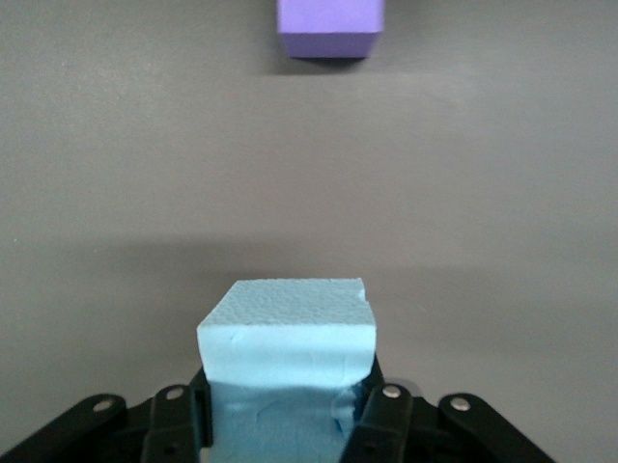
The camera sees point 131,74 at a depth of 28.8 centimetres.
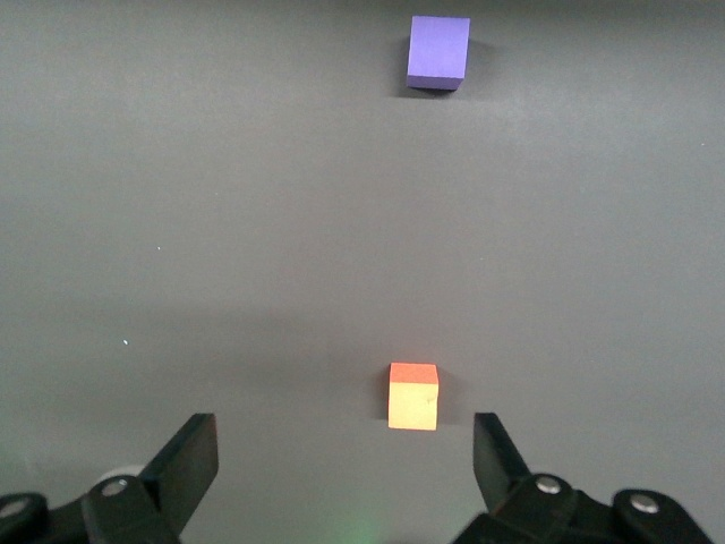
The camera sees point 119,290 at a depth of 61.0 centimetres.
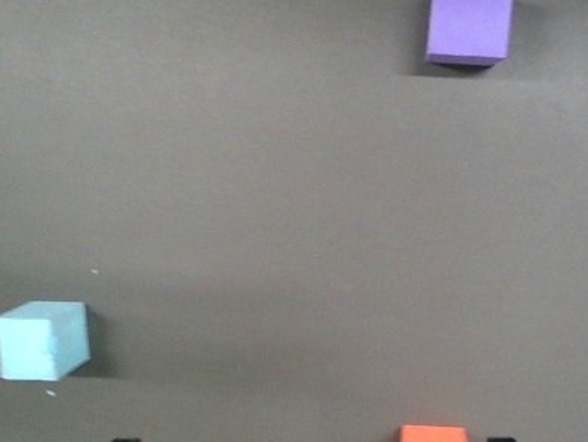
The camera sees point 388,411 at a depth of 57.7 centimetres.
